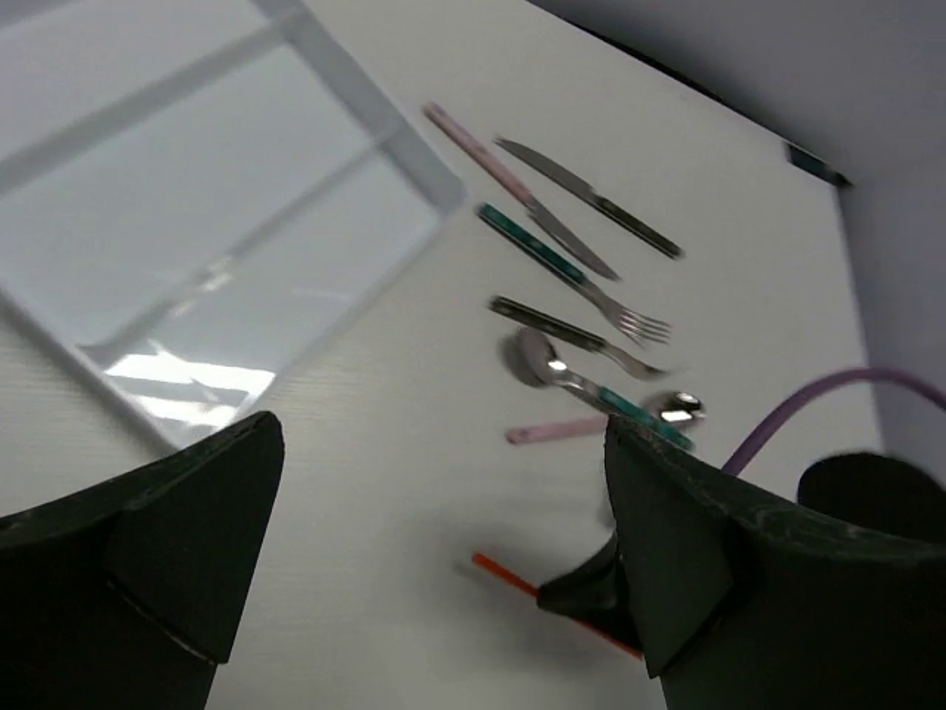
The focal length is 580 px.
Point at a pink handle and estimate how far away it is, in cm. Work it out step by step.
Location: (475, 148)
Opposite edges: (427, 105), (530, 200)
Apparent span = sqrt((530 - 427)**2 + (200 - 105)**2) = 140 px
Actual span ~ 11.8 cm
Depth = focal length * actual span / apparent span = 580 * 11.8 / 140 = 48.9 cm
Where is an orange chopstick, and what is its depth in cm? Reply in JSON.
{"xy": [481, 561], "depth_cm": 41.4}
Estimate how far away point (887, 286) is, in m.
0.816
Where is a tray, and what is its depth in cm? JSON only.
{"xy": [215, 188], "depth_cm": 37.3}
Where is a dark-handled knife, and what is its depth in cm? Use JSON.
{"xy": [534, 159], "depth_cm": 52.9}
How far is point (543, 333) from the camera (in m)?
0.495
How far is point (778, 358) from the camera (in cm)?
66.6
